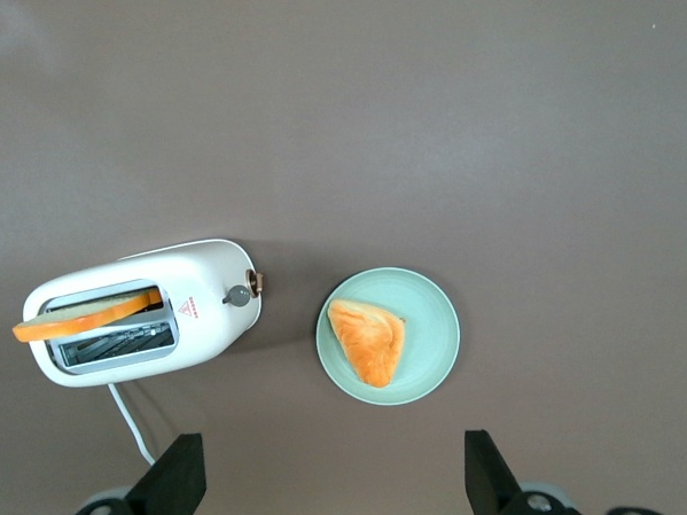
Query: Moving forward 20 centimetres along where it's aimed, does the hand stay short of the toaster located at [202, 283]? Write 1 for yes and 0 for no.
Result: 1
Query: Does the end effector have to travel left to line up with the toaster? Write 1 for yes and 0 for no.
Result: 1
